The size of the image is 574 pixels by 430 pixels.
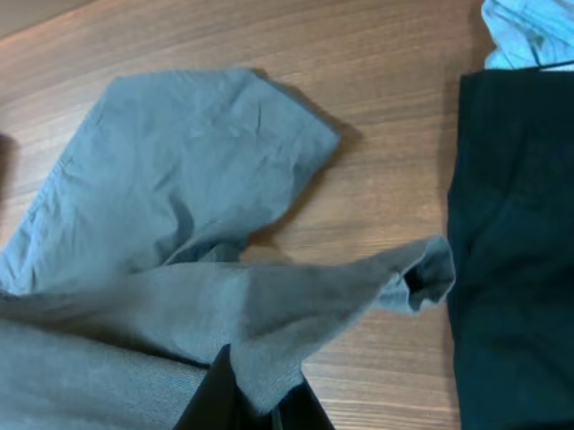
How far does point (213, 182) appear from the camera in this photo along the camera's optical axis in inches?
18.68

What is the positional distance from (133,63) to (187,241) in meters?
0.236

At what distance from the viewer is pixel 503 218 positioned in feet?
1.234

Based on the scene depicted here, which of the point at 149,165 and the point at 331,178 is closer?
the point at 331,178

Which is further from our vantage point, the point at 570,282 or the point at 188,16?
the point at 188,16

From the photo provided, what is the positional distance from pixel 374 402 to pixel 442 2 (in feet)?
1.263

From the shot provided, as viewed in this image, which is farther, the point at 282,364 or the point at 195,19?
the point at 195,19

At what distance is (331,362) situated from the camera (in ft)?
1.450

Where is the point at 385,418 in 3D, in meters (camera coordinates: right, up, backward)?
(0.092, -0.193, -0.425)

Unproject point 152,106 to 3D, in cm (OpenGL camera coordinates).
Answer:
(-16.1, 12.9, -50.8)

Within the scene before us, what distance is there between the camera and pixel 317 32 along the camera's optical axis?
453 mm

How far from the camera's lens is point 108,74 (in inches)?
21.15

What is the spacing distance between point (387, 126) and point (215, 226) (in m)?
0.204

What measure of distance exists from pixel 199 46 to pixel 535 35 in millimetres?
335

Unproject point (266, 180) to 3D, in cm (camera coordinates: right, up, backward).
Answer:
(-2.2, 3.6, -45.4)

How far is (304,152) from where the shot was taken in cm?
44.2

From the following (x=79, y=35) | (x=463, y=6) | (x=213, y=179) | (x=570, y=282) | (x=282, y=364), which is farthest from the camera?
(x=79, y=35)

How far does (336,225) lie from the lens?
0.443 metres

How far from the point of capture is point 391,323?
0.425 m

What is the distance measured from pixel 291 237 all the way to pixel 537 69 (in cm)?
26.3

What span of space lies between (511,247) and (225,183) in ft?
0.905

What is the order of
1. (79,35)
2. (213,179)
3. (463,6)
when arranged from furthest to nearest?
(79,35) → (213,179) → (463,6)

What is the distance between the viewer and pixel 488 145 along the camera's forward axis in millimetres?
382
